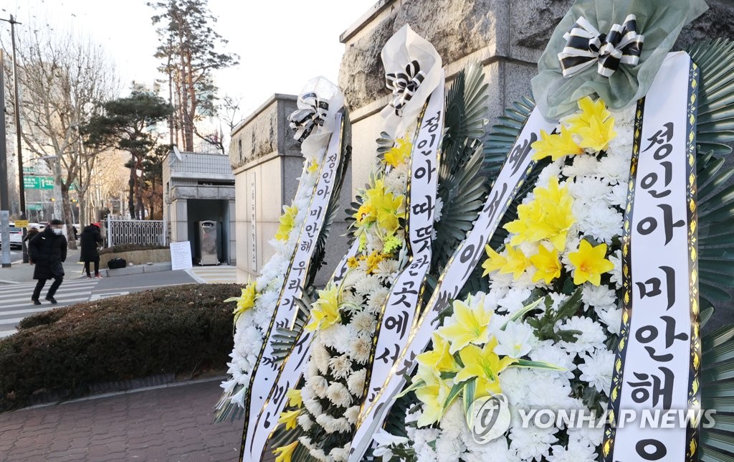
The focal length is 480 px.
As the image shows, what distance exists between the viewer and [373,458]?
71.4 inches

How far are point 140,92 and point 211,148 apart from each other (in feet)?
27.7

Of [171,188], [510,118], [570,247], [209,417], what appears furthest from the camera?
[171,188]

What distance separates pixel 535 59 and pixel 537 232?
4.25 ft

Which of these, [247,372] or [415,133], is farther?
[247,372]

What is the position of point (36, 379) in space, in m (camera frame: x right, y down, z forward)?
(-2.95, 1.32, 4.33)

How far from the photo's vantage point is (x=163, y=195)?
23234mm

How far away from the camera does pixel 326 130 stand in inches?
133

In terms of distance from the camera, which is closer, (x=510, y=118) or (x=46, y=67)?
(x=510, y=118)

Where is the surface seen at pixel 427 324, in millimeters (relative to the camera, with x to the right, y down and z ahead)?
(216, 334, 1732)

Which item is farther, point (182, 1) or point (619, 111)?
point (182, 1)

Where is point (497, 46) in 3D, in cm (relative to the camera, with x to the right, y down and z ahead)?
(61, -86, 226)

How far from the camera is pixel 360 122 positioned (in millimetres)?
3471

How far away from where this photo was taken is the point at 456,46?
8.19 ft

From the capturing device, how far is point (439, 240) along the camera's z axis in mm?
2125

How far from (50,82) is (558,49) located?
25.5 m

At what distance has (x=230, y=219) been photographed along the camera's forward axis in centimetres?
1802

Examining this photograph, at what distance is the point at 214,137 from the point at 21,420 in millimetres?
28506

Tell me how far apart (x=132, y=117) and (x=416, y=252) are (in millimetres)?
26336

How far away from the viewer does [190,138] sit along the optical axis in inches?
1147

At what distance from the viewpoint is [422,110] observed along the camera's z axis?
2.29 m

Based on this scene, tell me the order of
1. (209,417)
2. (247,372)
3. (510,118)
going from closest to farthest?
(510,118), (247,372), (209,417)

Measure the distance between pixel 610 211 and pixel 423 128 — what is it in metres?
1.04
